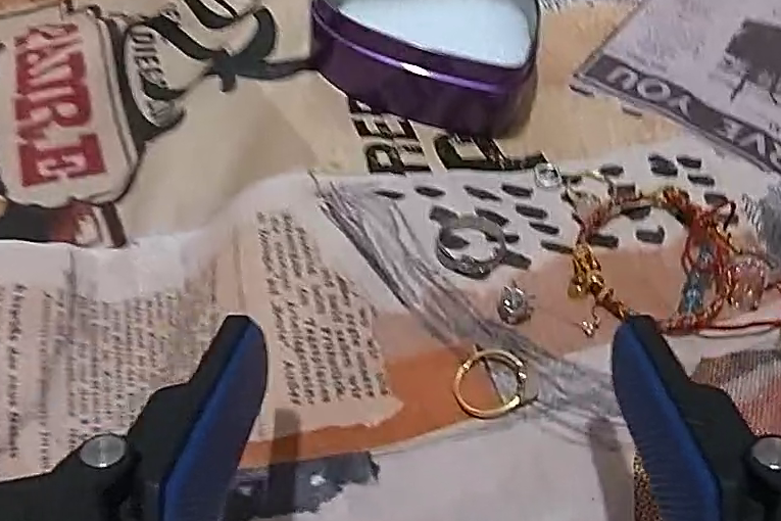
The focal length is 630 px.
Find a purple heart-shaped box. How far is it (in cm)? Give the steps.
Pixel: (469, 96)
Endpoints: (311, 28), (537, 46)
Span in the image = sqrt((537 - 311)^2 + (46 - 28)^2) = 227 px
Physical span ≈ 9.3 cm
Distance = focal length * physical span / span in the image = 630 * 9.3 / 227 = 25.8 cm
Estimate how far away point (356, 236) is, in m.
0.19
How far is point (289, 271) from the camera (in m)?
0.18
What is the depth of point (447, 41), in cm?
25.4
